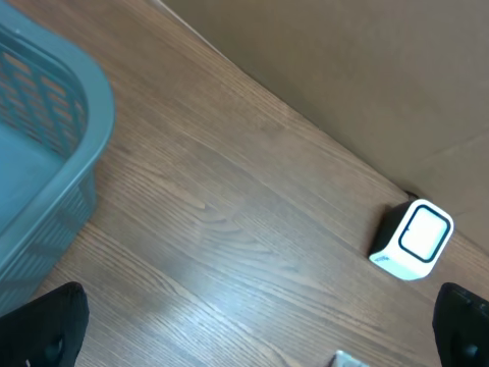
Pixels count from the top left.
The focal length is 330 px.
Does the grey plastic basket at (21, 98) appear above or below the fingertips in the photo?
above

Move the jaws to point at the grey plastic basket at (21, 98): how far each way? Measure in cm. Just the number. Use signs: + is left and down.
(25.2, 0.0)

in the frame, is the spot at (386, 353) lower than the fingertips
yes

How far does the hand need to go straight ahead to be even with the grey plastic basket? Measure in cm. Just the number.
28.6

